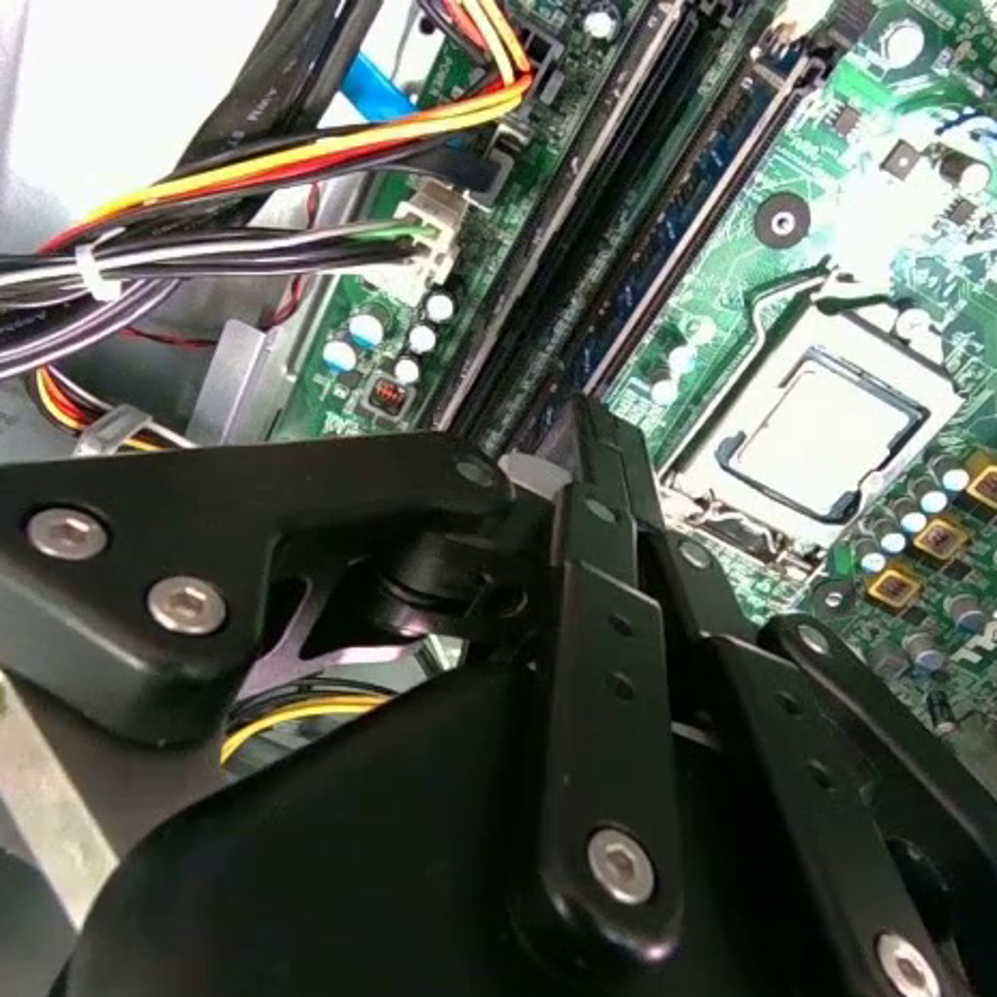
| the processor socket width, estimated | 64 mm |
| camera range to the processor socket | 200 mm |
